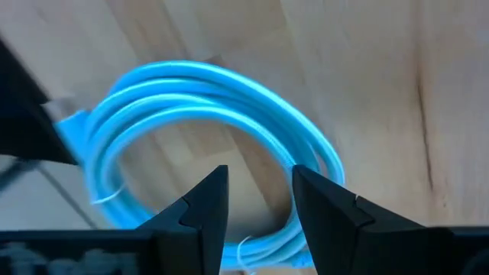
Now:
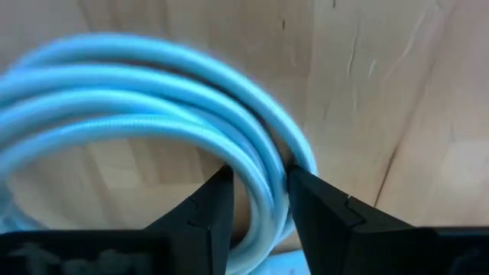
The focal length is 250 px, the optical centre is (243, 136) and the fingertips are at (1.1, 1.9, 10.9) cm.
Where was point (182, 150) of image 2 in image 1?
[215, 126]
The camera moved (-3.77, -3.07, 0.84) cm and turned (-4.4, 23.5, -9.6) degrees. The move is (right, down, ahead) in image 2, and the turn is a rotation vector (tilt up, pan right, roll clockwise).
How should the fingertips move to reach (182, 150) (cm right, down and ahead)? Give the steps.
Match in image 1: (215, 126)
Lens distortion: small
With the camera's turn undone = (215, 126) rotated by (4.4, -23.5, 9.6) degrees = (103, 89)
Parallax in x = 103 − 182 = -79 px
Pixels from centre = 103 − 243 = -140 px
Depth = (focal length × move right − pixels from centre × move ahead) ÷ parallax = (250 × (-3.77) − (-140) × 0.84) ÷ (-79) = (-942.5 − (-117.6)) ÷ (-79) = -824.9 ÷ (-79) = 10.4 cm
Right of the camera = (x − centre x) × depth ÷ focal length = (182 − 243) × 10.4 ÷ 250 = -2.5 cm
Down from the camera = (y − centre y) × depth ÷ focal length = (150 − 136) × 10.4 ÷ 250 = 0.6 cm
From the fingertips = (right, down, depth) − fingertips = (-2.5, 0.6, 10.4) − (1.1, 1.9, 10.9) = (-3.6, -1.3, -0.5) cm
Would the fingertips close on that exact spot? maybe
